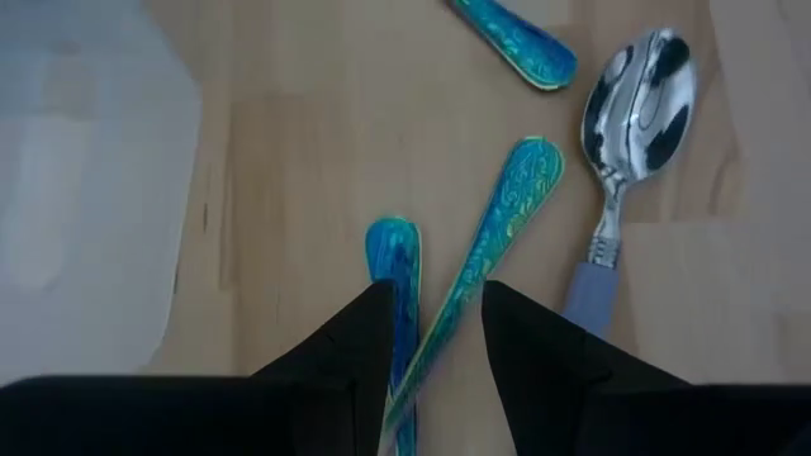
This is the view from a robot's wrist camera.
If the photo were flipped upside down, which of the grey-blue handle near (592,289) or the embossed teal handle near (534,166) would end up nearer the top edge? The grey-blue handle.
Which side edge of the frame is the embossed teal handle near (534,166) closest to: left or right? Right.
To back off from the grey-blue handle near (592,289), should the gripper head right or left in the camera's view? Left.
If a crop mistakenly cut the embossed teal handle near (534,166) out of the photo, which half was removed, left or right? Right.
